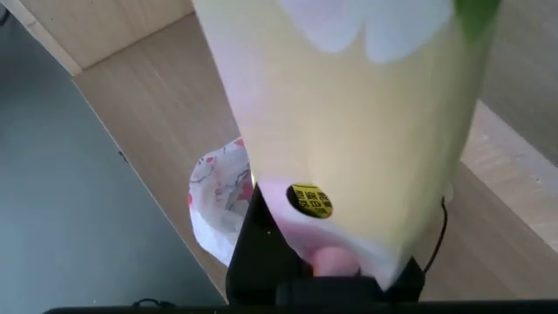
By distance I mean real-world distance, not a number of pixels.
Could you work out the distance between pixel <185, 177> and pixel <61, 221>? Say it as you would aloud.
Ninety-four centimetres
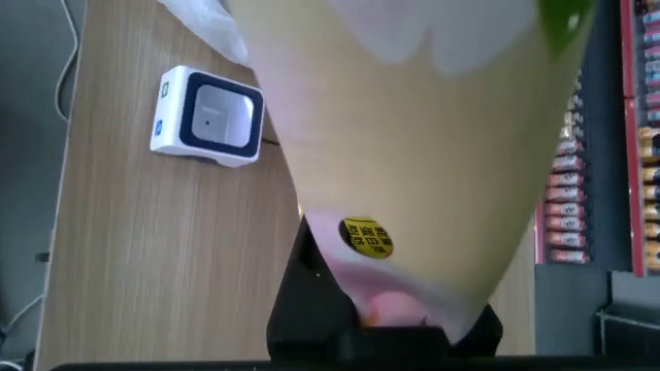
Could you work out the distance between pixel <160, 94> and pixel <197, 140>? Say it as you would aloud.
Seven centimetres
